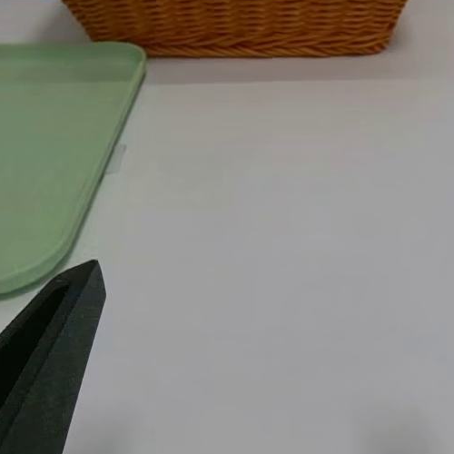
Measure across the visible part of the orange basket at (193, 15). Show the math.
Real size ≈ 22.8 cm
Opposite edges: (74, 15), (398, 15)
Size in the image = 398 − 74 = 324 px
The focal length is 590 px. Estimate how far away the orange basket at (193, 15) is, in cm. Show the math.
Distance = focal length × real size ÷ size in the image = 590 × 22.8 ÷ 324 = 41.5 cm
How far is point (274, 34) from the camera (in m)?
0.423
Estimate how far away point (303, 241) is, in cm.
28.4
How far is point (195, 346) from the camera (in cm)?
24.0
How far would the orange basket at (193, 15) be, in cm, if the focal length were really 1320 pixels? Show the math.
Distance = focal length × real size ÷ size in the image = 1320 × 22.8 ÷ 324 = 92.9 cm
